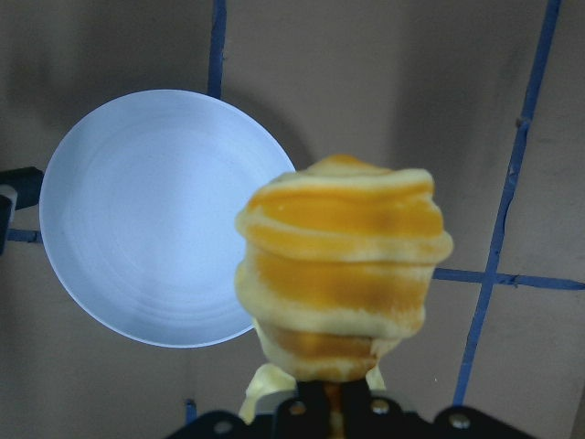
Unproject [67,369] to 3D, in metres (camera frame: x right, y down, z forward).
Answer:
(-0.202, 0.133, 0.377)

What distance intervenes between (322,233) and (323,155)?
8.85 inches

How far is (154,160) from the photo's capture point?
0.33 metres

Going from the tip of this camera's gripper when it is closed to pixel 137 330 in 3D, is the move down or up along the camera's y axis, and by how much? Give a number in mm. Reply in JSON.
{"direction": "down", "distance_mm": 32}

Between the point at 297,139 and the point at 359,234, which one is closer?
the point at 359,234

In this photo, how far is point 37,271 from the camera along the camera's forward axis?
35.1 cm

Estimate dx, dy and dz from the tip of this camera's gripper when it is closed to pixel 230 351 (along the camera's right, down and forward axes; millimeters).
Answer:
(-68, 60, 217)

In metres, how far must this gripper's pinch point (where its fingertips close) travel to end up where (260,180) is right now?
0.20

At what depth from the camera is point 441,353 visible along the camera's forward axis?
38.5 centimetres

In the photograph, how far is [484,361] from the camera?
15.32 inches

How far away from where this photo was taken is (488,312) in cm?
37.6

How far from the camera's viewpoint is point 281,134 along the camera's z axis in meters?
0.33

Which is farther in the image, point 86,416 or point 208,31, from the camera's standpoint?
point 86,416

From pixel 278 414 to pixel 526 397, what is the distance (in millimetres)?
385

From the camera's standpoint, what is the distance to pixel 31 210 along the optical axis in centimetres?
33.8

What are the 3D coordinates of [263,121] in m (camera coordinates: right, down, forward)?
(-0.023, -0.075, 0.325)

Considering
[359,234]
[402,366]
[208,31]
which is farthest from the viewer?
[402,366]

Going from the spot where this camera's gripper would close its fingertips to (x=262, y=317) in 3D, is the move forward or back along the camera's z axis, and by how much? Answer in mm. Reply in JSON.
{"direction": "back", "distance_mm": 40}

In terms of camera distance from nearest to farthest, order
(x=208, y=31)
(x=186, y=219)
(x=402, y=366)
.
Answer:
(x=208, y=31) → (x=186, y=219) → (x=402, y=366)

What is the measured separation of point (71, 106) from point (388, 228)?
0.957 feet

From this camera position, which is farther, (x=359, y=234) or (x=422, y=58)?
(x=422, y=58)

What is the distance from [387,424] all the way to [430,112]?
0.27 m

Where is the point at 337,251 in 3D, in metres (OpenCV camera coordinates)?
(0.012, 0.009, 0.115)

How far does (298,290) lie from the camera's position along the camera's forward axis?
0.12 metres

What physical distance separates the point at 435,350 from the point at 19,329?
366 mm

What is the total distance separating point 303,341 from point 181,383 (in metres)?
0.31

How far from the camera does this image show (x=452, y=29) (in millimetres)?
314
